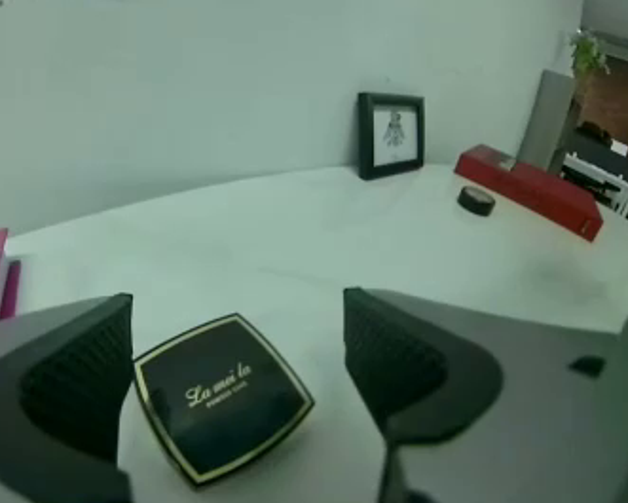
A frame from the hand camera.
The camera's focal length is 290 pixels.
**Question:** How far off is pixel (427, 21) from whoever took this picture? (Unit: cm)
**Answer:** 35.0cm

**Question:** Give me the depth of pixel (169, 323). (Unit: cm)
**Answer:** 16.3cm

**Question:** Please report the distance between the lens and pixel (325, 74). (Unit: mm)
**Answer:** 296mm

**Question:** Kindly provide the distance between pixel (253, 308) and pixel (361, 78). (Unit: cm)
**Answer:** 31.2cm

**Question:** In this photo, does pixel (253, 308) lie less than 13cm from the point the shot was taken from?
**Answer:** No

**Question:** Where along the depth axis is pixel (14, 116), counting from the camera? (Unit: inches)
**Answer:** 5.1in

